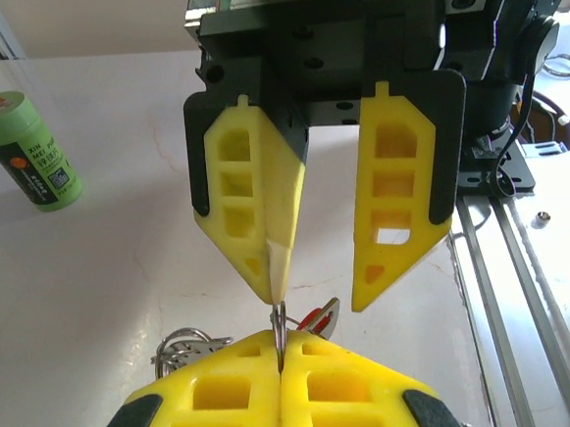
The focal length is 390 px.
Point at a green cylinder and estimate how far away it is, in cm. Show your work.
Location: (6, 120)
Edge pixels: (5, 167), (49, 132)
Size in the image = √((49 − 5)² + (167 − 132)²) = 56 px
Physical size ≈ 4.9 cm
Depth = focal length × physical size / size in the image = 390 × 4.9 / 56 = 34.1 cm
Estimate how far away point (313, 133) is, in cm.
42.9
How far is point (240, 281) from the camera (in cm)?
30.6
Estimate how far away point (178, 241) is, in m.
0.341
